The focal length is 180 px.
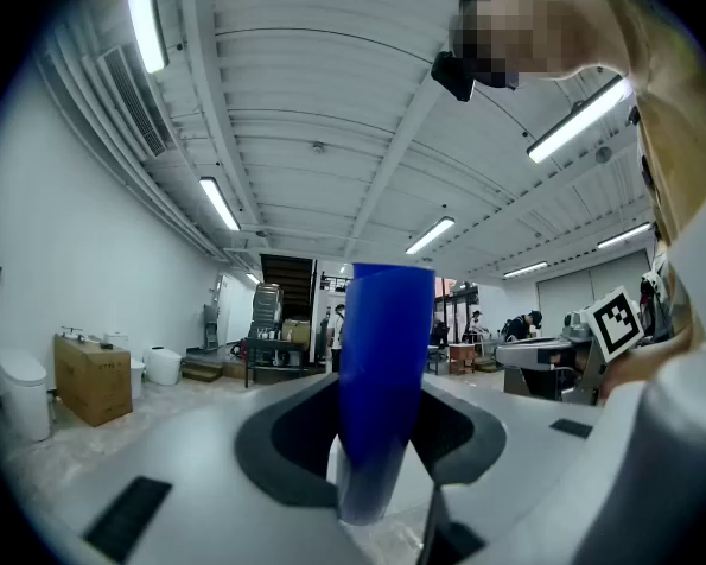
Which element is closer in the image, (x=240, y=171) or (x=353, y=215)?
(x=240, y=171)

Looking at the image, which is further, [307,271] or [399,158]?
[307,271]

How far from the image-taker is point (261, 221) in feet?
9.375

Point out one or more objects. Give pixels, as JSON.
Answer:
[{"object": "blue bottle", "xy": [383, 378]}]

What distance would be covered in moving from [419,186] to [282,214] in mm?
2140

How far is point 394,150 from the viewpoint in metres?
1.462

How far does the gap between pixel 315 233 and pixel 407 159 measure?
182.7 cm

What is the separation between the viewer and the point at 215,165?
170.5 cm

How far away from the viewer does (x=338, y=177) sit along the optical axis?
6.673 feet

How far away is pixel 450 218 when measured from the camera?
2.129 metres

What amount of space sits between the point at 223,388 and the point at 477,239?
5.259m

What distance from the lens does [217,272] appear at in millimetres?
4227

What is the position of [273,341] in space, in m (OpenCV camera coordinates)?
(-1.373, 1.000, 2.876)

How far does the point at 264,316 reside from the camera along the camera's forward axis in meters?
3.556

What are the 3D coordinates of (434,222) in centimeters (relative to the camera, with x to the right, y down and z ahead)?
(135.1, -101.1, 273.0)

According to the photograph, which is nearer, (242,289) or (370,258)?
(370,258)

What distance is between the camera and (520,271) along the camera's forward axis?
334.0 centimetres

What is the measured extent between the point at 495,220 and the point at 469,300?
410.3 cm
